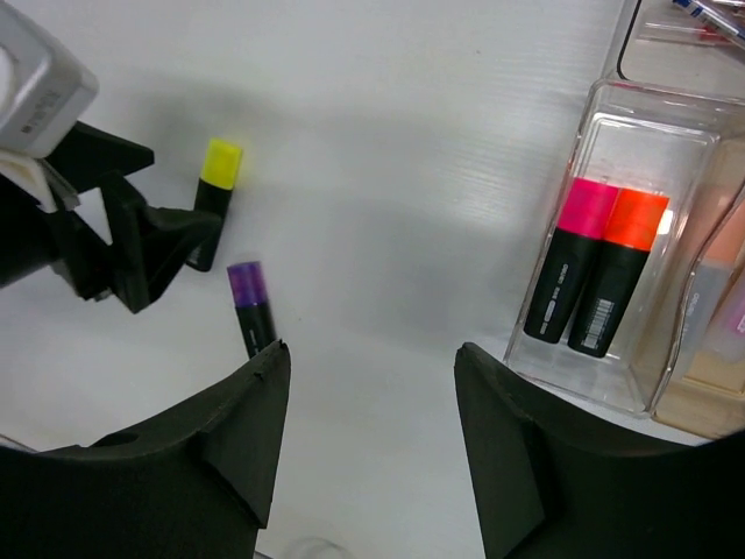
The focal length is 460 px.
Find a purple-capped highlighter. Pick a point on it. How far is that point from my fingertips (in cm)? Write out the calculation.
Where the fingertips would meet: at (372, 351), depth ≈ 14.9 cm
Purple-capped highlighter: at (247, 278), depth ≈ 35.8 cm
Forward = object depth - fingertip depth = 35.8 - 14.9 = 20.9 cm
Right of the fingertips ≈ -10.2 cm
Down from the fingertips ≈ -2.6 cm
Total distance = √(forward² + right² + down²) = √(20.9² + (-10.2)² + (-2.6)²) = 23.4 cm
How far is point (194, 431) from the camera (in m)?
0.077
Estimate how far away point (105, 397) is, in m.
0.445
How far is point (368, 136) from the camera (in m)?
0.322
